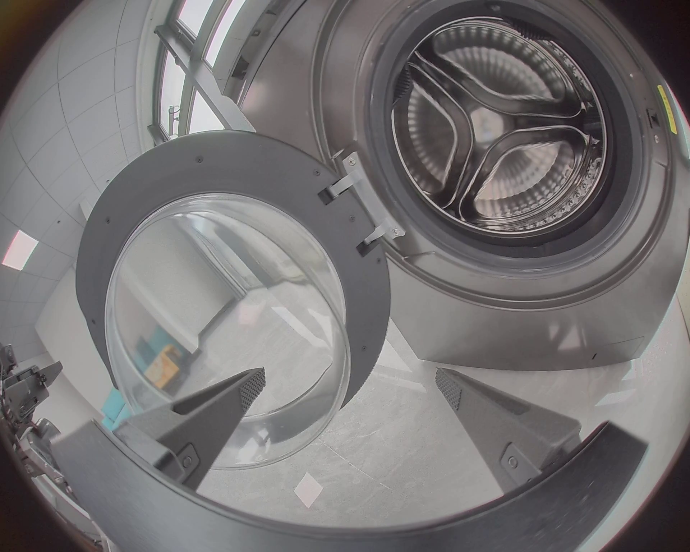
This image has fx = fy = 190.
Depth of point <217, 150> from the viewer in centimeters?
Answer:
14.9 centimetres
How much more distant from the viewpoint is point <379, 247> than point <304, 154> in centimeters?
Answer:
5.0 centimetres
I'm trying to tell which is farther from the camera, point <247, 117> or point <366, 116>.
Answer:
point <247, 117>
What distance separates point <354, 428> from the camera in centimeters?
Answer:
43.7 centimetres
need distance point <247, 117> to point <217, 150>
In centimeters, please.
Answer:
14.2 centimetres
Range to point <280, 207> in centimeters?
Answer:
18.6 centimetres
